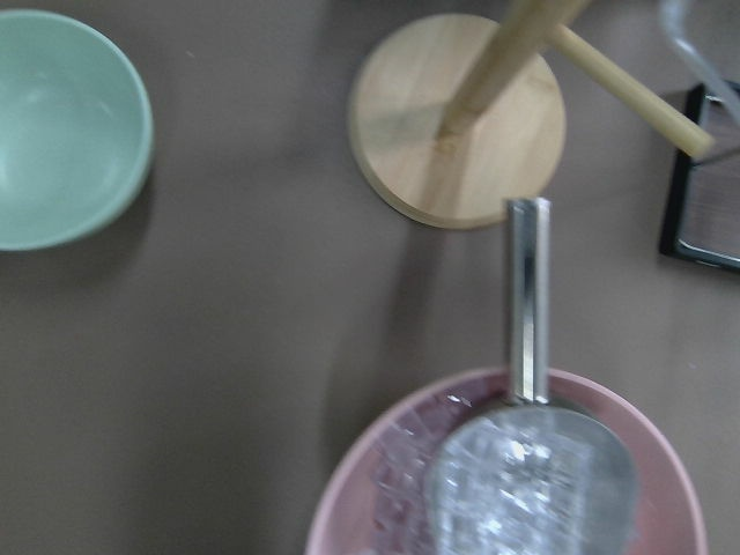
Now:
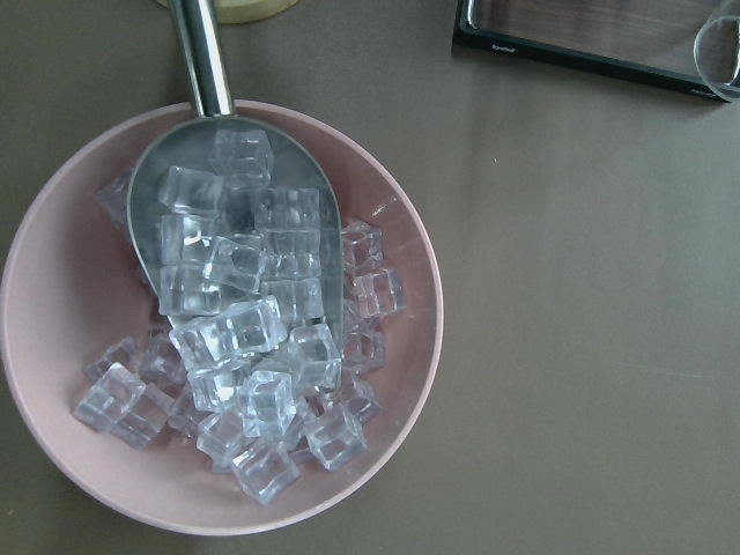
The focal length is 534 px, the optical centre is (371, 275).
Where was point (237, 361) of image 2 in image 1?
out of view
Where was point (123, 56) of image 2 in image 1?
[358, 257]
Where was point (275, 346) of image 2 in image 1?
out of view
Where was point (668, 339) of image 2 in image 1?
out of view
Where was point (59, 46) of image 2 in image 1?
[301, 246]
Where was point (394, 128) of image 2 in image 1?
[603, 334]
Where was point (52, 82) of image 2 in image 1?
[293, 280]
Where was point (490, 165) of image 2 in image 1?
[690, 373]
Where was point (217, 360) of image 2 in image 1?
out of view
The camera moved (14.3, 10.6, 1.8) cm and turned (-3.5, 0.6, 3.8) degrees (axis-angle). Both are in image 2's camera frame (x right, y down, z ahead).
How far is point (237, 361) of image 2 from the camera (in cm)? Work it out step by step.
Same point in image 1: out of view, so can't triangulate
Depth ≈ 25.6 cm
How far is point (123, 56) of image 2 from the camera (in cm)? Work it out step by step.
Same point in image 1: (358, 257)
Lens distortion: small
Corrected for the turn = (358, 257) rotated by (3.5, -0.6, -3.8) degrees = (350, 225)
Shift in x = 350 - 123 = 227 px
Pixels from centre = 350 - 371 = -21 px
Depth = (focal length · move right - pixels from centre · move ahead) / shift = (534 · 14.3 - (-21) · 1.8) / 227 = (7636.2 - (-37.8)) / 227 = 7674 / 227 = 33.8 cm
